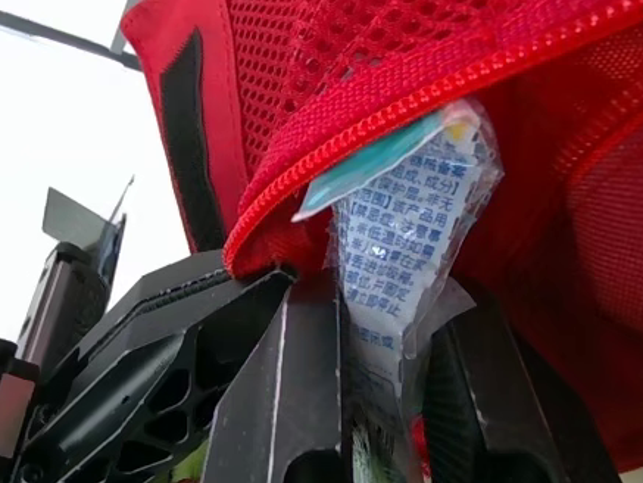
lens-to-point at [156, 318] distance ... 9.9 cm
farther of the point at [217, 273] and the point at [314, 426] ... the point at [217, 273]
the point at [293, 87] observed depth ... 10.9 cm
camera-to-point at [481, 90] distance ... 7.7 cm
